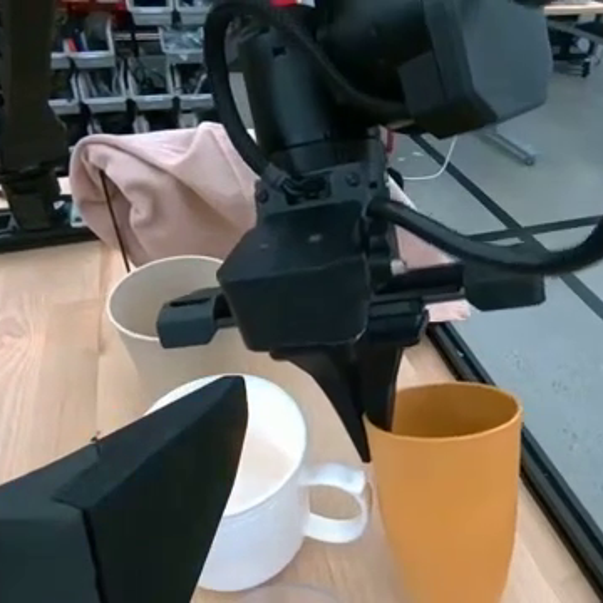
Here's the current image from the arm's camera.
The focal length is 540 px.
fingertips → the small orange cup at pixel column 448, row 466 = 14.2 centimetres
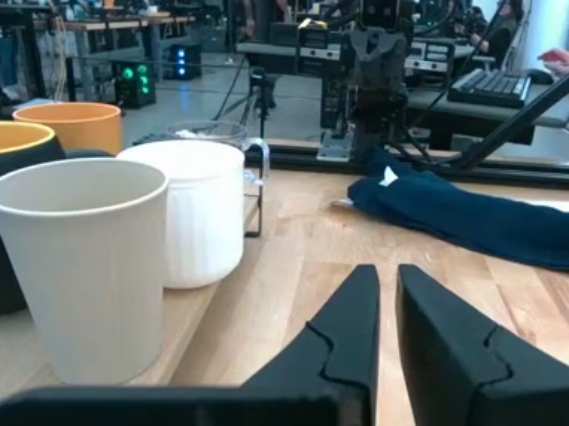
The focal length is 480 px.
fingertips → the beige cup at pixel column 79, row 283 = 17.5 centimetres
